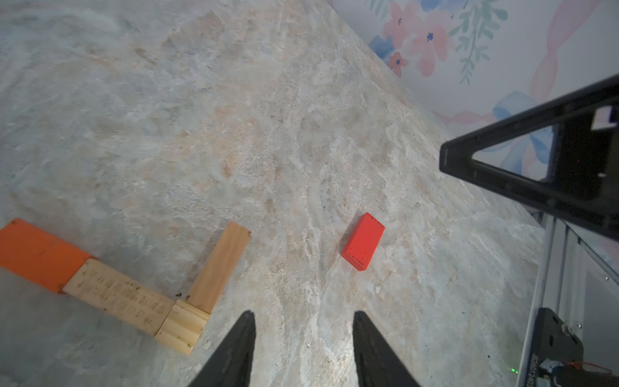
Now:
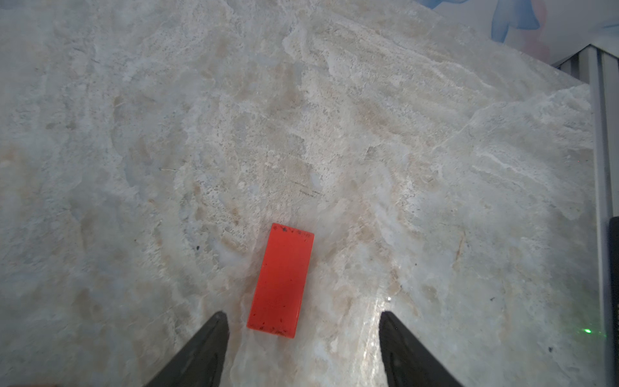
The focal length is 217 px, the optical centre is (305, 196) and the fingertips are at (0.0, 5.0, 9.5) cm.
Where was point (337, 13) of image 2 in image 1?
[416, 126]
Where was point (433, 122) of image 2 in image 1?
[453, 206]
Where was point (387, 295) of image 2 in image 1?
[409, 280]
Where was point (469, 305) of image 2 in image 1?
[450, 309]
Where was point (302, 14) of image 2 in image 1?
[398, 118]
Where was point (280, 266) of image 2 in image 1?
[367, 233]
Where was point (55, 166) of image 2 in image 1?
[270, 136]
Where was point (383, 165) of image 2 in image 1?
[422, 214]
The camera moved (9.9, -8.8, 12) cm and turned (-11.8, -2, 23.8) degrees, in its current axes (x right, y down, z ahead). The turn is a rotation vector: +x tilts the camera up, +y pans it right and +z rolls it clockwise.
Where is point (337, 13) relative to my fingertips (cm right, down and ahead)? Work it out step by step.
Match in image 1: (416, 126)
Lens distortion: small, but non-square pixels can throw off triangulation
Depth ≈ 22.6 cm
Right of the camera ≈ 3.4 cm
Down from the camera ≈ -17.9 cm
Offset = (right, down, depth) − fingertips = (3.4, -17.9, 22.6) − (0.0, 5.0, 9.5) = (3.4, -22.9, 13.1) cm
Between the fingers? no
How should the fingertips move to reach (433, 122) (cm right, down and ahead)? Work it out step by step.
Match in image 1: (453, 206)
Lens distortion: small, but non-square pixels can throw off triangulation
Depth ≈ 20.7 cm
Right of the camera ≈ 12.3 cm
Down from the camera ≈ -6.6 cm
Offset = (right, down, depth) − fingertips = (12.3, -6.6, 20.7) − (0.0, 5.0, 9.5) = (12.3, -11.6, 11.2) cm
Between the fingers? no
